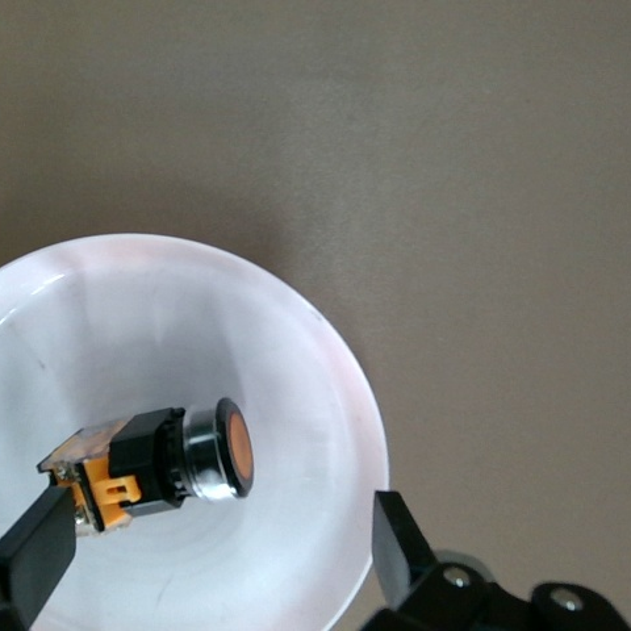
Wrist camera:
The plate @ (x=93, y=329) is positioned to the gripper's left.
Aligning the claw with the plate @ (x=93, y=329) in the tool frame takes 5.3 cm left and 5.1 cm up.
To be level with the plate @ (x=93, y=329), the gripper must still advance 3.8 cm.
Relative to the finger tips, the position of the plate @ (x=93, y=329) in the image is higher.
